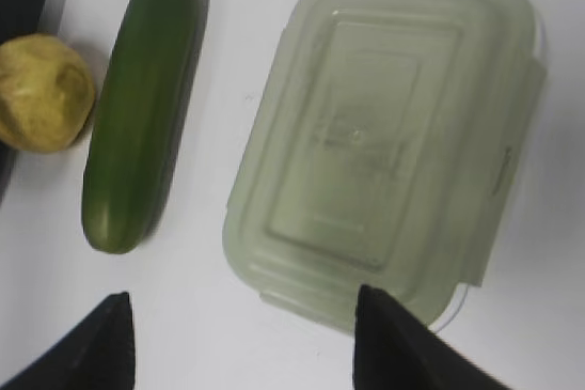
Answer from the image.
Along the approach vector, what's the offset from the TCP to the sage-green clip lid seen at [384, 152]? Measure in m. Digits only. 0.091
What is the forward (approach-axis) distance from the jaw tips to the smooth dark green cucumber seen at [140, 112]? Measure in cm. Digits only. 18.7
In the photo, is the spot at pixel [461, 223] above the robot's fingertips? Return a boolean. True
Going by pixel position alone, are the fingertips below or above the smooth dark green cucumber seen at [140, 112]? Below
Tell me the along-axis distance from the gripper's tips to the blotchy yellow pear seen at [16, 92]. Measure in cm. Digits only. 20.7
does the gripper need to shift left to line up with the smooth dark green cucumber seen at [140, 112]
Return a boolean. True
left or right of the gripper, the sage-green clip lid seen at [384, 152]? right
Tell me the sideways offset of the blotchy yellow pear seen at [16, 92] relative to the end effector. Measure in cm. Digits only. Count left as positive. 12.5
